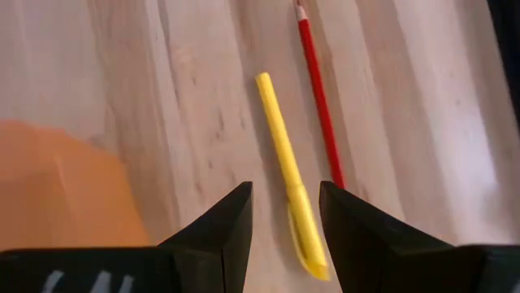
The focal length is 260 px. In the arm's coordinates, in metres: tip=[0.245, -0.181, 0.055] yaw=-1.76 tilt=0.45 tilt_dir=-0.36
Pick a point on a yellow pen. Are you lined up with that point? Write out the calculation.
Yellow pen: at (294, 184)
Spot straight below the gripper: (272, 182)
Error right in the image ≈ 0.013 m
Error up in the image ≈ -0.001 m
Image right, in the arm's axes = (cos(yaw), sin(yaw)) = (cos(-1.76), sin(-1.76)) = (-0.188, -0.982)
Image up, in the arm's axes = (-sin(yaw), cos(yaw)) = (0.982, -0.188)
Move = error right × image right + error up × image up = 0.013 × (-0.188, -0.982) + (-0.001) × (0.982, -0.188) = (-0.003, -0.013) m
Target = tip + move = (0.245, -0.181) + (-0.003, -0.013) = (0.242, -0.194) m
Length of the move = √((-0.003)² + (-0.013)²) = 0.013 m
Lined up (within 0.02 m)? 0.013 < 0.02, so yes
